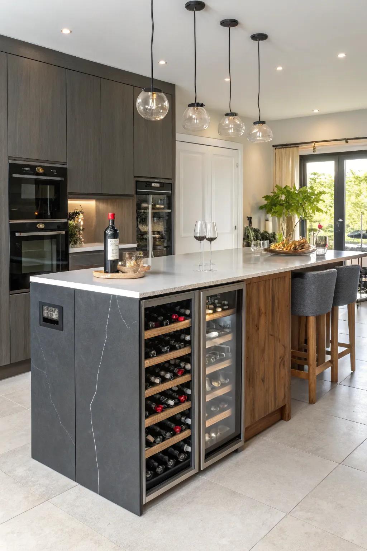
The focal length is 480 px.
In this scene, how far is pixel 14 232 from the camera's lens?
389 centimetres

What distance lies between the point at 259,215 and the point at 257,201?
23 centimetres

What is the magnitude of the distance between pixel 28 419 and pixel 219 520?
1.56 metres

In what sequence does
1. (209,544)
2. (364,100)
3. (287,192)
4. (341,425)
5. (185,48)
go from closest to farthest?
(209,544) < (341,425) < (185,48) < (364,100) < (287,192)

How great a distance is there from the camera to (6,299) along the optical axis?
3895 mm

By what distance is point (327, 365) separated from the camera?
3568 mm

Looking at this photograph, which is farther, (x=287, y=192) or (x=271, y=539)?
(x=287, y=192)

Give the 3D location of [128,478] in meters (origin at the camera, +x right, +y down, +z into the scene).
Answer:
(-0.24, 0.88, 2.07)

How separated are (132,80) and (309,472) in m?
4.04

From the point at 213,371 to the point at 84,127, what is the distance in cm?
291

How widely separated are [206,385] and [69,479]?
82 centimetres

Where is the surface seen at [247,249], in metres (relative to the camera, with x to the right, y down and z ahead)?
(0.61, -0.25, 4.51)

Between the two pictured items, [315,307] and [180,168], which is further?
[180,168]

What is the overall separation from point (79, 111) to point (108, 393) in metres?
3.08

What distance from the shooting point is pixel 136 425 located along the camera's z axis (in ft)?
6.61

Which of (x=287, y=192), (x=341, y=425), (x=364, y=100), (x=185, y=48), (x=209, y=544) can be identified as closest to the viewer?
(x=209, y=544)

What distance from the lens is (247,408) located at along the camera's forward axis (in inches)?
104

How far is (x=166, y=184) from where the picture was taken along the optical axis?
5465 millimetres

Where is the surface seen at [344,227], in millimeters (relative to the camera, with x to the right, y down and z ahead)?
(2535, -757, 7477)

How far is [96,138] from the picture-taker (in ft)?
14.9

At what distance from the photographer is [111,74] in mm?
4648

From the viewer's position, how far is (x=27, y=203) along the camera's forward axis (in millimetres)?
3990

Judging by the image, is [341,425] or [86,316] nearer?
[86,316]
